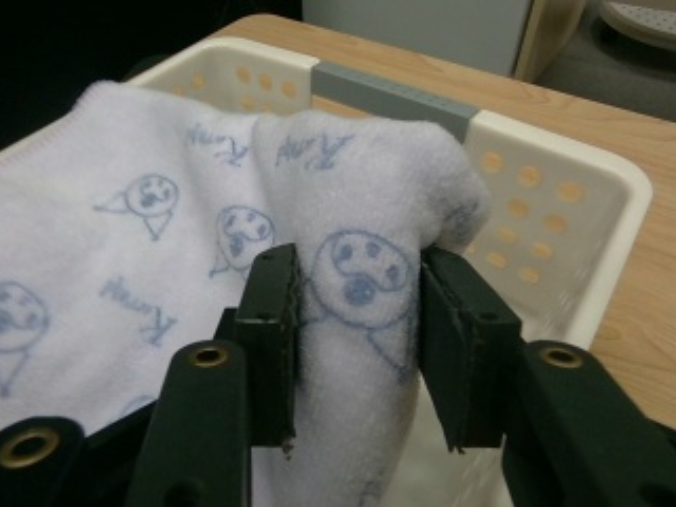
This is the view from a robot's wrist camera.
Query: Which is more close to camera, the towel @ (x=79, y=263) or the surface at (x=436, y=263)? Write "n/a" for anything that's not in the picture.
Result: The surface at (x=436, y=263)
